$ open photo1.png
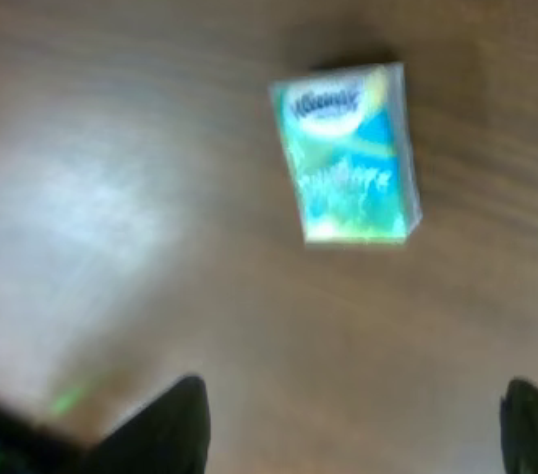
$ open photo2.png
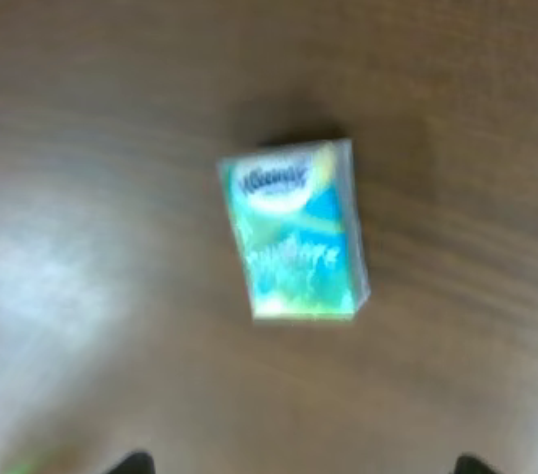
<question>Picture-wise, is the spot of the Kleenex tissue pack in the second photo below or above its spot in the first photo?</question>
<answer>below</answer>
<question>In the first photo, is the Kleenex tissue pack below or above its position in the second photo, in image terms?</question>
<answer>above</answer>
